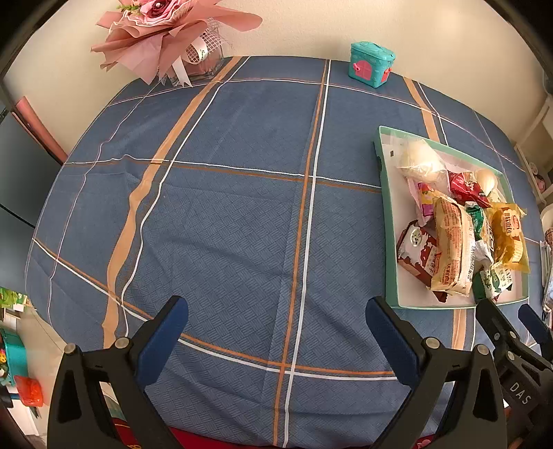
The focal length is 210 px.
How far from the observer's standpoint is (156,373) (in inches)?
2.44

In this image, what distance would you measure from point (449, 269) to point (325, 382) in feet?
0.499

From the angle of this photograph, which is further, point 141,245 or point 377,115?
point 377,115

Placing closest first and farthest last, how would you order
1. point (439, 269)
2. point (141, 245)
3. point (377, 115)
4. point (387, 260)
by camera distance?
point (439, 269) < point (387, 260) < point (141, 245) < point (377, 115)

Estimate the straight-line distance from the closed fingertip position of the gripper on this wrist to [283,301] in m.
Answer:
0.068

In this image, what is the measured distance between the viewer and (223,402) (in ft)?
0.519

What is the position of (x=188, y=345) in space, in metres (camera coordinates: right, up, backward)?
(-0.086, -0.108, -0.180)

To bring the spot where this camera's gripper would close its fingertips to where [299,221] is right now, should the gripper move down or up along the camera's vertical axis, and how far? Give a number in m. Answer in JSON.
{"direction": "up", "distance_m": 0.051}

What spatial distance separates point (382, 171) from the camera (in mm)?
220

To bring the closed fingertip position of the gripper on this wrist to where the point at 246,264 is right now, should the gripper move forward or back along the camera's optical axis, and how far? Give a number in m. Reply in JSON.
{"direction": "forward", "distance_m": 0.077}

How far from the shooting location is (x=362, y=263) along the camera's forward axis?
0.202m

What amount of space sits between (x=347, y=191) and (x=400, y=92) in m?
0.318

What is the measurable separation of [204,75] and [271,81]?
0.548 ft

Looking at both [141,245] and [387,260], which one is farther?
[141,245]

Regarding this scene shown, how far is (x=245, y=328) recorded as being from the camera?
0.607 feet

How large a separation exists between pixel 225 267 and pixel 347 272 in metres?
0.122

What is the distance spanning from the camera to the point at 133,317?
190mm

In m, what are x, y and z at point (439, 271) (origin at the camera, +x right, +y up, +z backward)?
(0.149, -0.031, -0.149)

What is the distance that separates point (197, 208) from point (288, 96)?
0.784 ft

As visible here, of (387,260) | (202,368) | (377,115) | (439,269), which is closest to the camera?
(439,269)

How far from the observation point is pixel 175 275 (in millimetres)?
207

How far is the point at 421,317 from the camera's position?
0.175 meters

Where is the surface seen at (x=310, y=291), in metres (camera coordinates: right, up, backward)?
(0.033, -0.051, -0.195)

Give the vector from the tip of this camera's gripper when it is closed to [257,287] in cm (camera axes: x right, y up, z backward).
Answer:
(-1.7, -1.3, -6.8)

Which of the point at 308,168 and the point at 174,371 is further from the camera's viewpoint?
the point at 308,168

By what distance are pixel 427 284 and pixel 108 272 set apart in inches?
14.83

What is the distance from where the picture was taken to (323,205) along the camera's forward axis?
0.744ft
